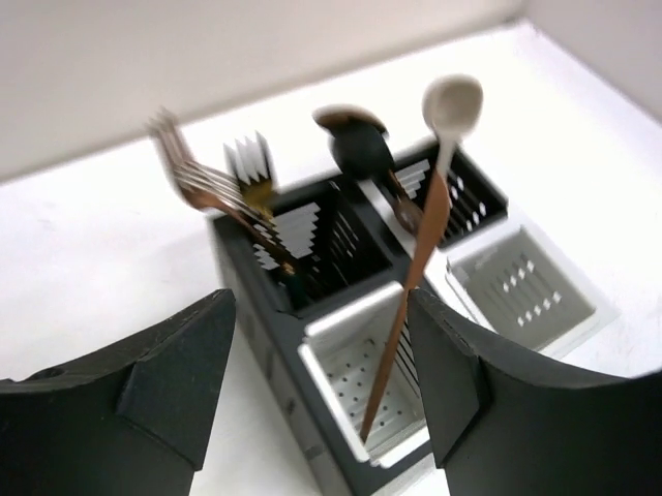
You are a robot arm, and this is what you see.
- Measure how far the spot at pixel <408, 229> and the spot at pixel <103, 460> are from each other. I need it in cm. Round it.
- About 22 cm
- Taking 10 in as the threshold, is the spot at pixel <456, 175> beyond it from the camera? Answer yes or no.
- Yes
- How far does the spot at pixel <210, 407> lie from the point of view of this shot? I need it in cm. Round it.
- About 12 cm
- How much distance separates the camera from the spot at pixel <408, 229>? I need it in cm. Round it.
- About 26 cm
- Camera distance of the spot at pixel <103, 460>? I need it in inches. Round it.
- About 3 in
